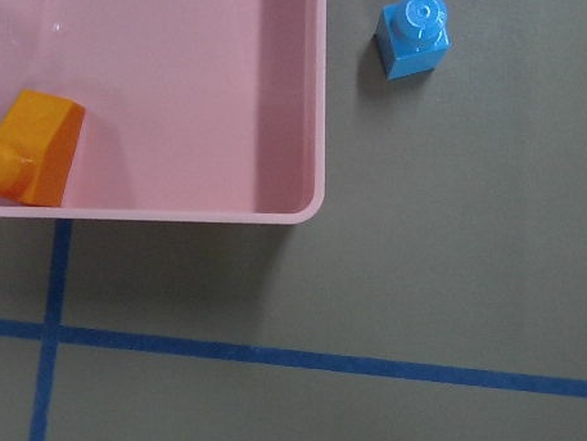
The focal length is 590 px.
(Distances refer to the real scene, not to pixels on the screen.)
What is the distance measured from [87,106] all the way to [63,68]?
0.028 m

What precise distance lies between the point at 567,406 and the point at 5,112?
0.376 metres

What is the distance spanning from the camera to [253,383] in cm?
35.0

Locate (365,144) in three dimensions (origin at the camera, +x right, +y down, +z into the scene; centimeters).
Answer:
(4.3, -4.6, 35.6)

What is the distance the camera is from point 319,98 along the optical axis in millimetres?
262

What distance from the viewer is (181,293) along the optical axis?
35.5 centimetres

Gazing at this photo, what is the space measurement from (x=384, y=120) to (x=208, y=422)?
206 millimetres

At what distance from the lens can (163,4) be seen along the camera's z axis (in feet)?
1.193

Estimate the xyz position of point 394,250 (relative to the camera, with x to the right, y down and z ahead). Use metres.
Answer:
(0.060, 0.018, 0.352)

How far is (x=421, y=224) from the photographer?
1.156ft

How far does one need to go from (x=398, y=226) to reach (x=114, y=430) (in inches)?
8.05

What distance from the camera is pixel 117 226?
0.359 m

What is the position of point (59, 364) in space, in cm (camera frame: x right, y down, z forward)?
(-13.8, 8.5, 35.5)

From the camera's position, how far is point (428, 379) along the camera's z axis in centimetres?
34.7

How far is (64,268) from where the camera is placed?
0.358m

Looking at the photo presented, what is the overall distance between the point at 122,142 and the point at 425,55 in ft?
0.608

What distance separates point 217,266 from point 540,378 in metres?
0.199

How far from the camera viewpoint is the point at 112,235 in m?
0.358
